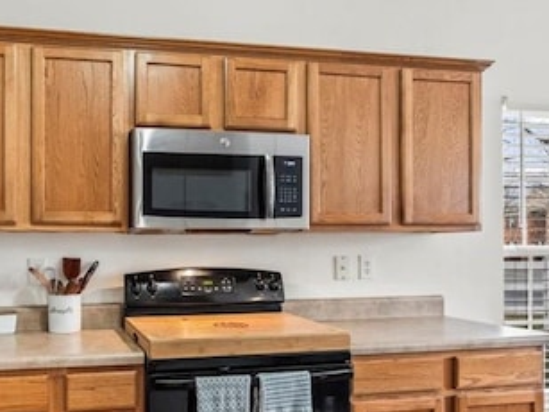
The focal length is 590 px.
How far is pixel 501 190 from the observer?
136 inches

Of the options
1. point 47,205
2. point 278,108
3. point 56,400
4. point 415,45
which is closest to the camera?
point 56,400

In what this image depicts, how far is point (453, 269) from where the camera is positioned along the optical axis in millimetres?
3317

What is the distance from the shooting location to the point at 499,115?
347 centimetres

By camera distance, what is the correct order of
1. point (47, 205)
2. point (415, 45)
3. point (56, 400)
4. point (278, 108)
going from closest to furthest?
point (56, 400) < point (47, 205) < point (278, 108) < point (415, 45)

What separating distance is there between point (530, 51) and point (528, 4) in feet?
0.81

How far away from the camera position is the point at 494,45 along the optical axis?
3.51m

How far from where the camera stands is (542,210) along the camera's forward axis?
361cm

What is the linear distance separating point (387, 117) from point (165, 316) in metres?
1.32

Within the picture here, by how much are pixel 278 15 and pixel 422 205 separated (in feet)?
3.75

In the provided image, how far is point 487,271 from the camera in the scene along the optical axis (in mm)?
3386

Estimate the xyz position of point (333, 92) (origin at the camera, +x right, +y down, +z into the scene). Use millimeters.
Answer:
(238, -486, 2735)

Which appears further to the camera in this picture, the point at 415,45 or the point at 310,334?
the point at 415,45

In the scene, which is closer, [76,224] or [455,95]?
[76,224]

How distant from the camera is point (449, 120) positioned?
2.95m

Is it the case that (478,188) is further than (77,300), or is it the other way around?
(478,188)

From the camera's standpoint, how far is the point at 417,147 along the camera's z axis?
113 inches

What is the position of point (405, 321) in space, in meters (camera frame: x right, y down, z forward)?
(0.61, 0.56, 3.01)

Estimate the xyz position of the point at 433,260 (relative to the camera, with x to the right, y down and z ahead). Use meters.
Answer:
(0.79, 0.29, 3.28)

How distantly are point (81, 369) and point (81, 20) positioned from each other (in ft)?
5.23

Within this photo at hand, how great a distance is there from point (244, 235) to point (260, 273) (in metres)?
0.20

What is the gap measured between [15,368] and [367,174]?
171 cm

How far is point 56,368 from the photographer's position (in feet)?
6.20
